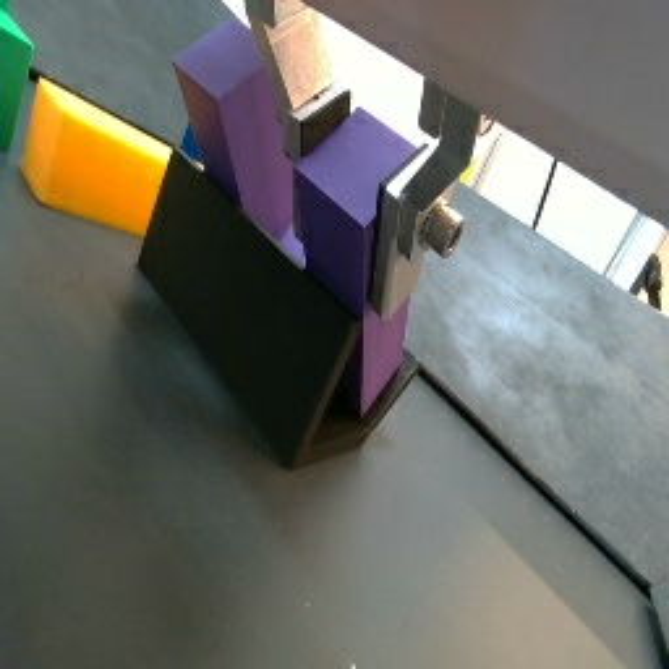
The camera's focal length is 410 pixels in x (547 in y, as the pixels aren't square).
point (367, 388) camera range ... 177 mm
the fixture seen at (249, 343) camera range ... 162 mm
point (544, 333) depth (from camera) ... 374 mm
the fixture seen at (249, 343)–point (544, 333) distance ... 314 mm
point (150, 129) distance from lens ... 461 mm
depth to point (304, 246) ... 142 mm
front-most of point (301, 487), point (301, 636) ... Point (301, 636)
